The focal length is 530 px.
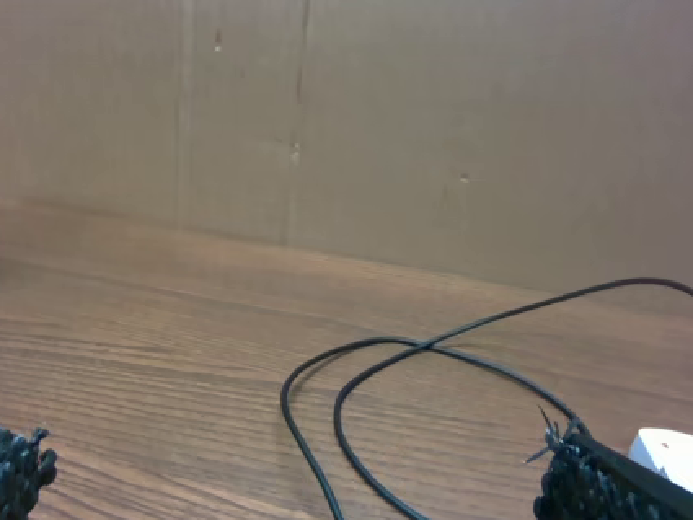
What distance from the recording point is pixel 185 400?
377 millimetres

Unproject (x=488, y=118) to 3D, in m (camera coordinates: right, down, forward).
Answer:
(0.149, -0.151, 0.579)

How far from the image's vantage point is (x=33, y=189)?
690mm

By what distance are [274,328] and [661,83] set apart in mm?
445

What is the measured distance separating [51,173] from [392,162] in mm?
453

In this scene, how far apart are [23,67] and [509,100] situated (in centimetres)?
58.3

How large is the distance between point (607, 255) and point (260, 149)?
41.1 cm

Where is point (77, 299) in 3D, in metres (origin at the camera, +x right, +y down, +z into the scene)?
(-0.256, 0.037, 0.481)

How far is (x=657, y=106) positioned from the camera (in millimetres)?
553

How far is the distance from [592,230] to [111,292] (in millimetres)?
513

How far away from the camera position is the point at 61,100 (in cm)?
63.9

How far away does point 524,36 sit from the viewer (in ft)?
1.796

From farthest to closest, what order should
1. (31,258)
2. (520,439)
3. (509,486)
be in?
1. (31,258)
2. (520,439)
3. (509,486)

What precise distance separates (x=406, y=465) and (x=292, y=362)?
0.429 feet

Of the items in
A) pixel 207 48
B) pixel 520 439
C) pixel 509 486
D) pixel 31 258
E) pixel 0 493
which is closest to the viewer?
pixel 0 493

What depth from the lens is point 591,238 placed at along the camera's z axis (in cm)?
60.8

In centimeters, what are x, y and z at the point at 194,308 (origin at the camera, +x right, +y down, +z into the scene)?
(-14.5, 4.7, 49.4)

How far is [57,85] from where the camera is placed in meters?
0.632

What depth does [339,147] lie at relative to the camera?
0.613 metres

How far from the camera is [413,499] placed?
1.072ft

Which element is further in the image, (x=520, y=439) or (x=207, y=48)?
(x=207, y=48)

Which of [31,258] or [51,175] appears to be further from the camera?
[51,175]

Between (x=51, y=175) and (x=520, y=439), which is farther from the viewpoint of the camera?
(x=51, y=175)
